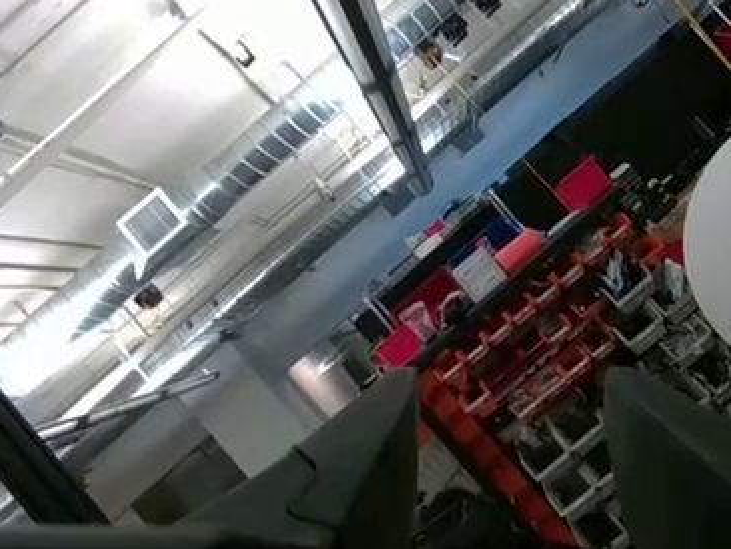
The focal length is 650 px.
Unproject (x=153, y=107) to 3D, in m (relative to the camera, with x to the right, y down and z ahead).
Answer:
(-1.084, -0.867, 3.518)

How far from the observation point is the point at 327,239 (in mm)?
5228

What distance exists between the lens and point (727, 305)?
404 mm

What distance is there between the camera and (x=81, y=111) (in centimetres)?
298.3

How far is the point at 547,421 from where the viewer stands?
2095mm

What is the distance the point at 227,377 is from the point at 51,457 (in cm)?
485.9

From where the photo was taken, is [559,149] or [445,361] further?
[559,149]

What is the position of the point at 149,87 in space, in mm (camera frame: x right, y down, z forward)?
(-1056, -928, 3366)

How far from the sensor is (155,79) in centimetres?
335.5

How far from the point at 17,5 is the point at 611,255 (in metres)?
2.320

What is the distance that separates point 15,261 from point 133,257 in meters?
0.588

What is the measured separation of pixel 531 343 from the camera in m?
2.156

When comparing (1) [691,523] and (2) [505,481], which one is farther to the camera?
(2) [505,481]

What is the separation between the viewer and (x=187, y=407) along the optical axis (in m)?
5.341

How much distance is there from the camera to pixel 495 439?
2.223m

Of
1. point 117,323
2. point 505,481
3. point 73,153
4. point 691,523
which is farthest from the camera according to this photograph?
point 117,323

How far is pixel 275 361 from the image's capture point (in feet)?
17.257

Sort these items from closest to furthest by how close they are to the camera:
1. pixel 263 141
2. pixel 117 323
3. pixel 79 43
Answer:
pixel 79 43 → pixel 263 141 → pixel 117 323

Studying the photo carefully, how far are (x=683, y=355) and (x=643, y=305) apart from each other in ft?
0.670

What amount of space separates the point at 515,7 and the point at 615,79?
2.987 feet

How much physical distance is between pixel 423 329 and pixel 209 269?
2928mm

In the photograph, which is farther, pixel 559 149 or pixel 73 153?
pixel 559 149

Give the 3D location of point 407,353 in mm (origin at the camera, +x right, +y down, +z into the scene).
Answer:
(165, 297, 2420)
